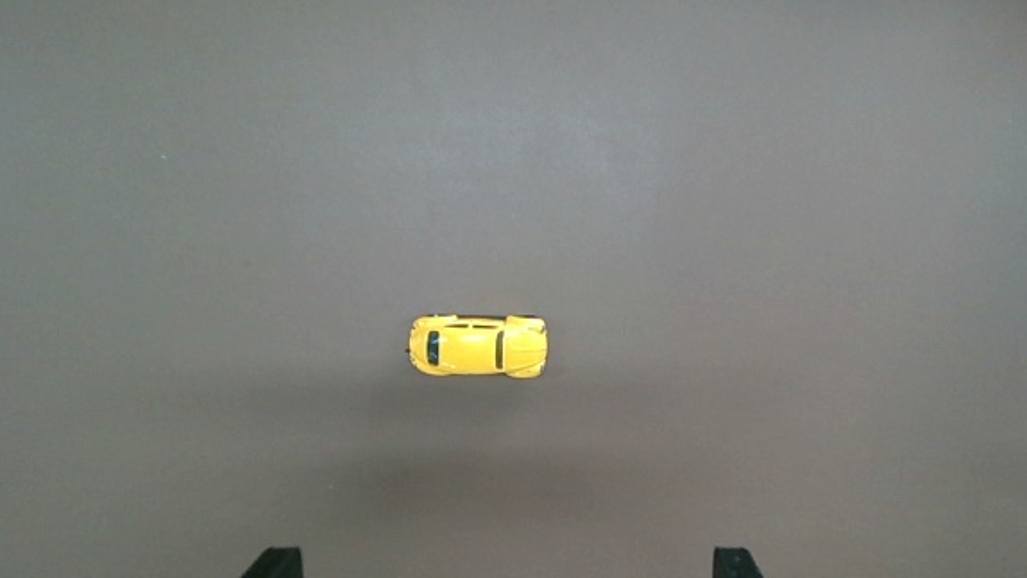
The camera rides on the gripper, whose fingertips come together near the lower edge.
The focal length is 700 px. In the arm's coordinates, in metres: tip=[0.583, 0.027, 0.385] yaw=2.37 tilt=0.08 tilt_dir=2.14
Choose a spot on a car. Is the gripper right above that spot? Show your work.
Car: at (476, 348)
Spot straight below the gripper: (500, 330)
Offset right in the image ≈ -0.018 m
Offset up in the image ≈ -0.012 m
Image right, in the arm's axes = (cos(yaw), sin(yaw)) = (cos(2.37), sin(2.37)) = (-0.717, 0.697)
Image up, in the arm's axes = (-sin(yaw), cos(yaw)) = (-0.697, -0.717)
Move = offset right × image right + offset up × image up = -0.018 × (-0.717, 0.697) + (-0.012) × (-0.697, -0.717) = (0.021, -0.004) m
Target = tip + move = (0.583, 0.027) + (0.021, -0.004) = (0.604, 0.023) m
Length of the move = √(0.021² + (-0.004)²) = 0.021 m
Lined up (within 0.02 m)? 0.021 ≥ 0.02, so no
